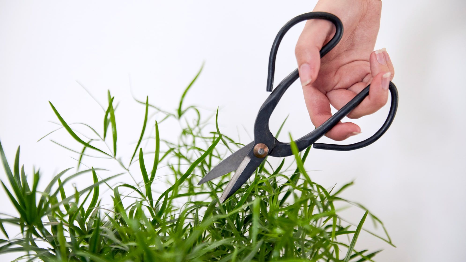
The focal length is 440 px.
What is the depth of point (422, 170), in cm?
53.6
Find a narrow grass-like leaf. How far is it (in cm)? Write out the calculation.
Pixel: (142, 130)
Endpoints: (130, 163), (148, 96)
Size in the image = √((148 − 130)² + (163 − 96)²) = 69 px
Physical size ≈ 5.4 cm
Distance from the camera = focal length × physical size ÷ size in the image = 440 × 5.4 ÷ 69 = 34.4 cm
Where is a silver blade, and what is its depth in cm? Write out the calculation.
Pixel: (228, 164)
Endpoints: (197, 184), (253, 143)
Size in the image = √((253 − 197)² + (184 − 143)²) = 69 px
Physical size ≈ 5.8 cm
Distance from the camera = focal length × physical size ÷ size in the image = 440 × 5.8 ÷ 69 = 37.0 cm
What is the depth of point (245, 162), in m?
0.361
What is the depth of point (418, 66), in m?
0.535
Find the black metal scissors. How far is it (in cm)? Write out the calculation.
Pixel: (262, 119)
Endpoints: (220, 197), (342, 34)
Size in the image = √((342 − 220)² + (197 − 34)²) = 204 px
Physical size ≈ 16.8 cm
Distance from the camera = focal length × physical size ÷ size in the image = 440 × 16.8 ÷ 204 = 36.2 cm
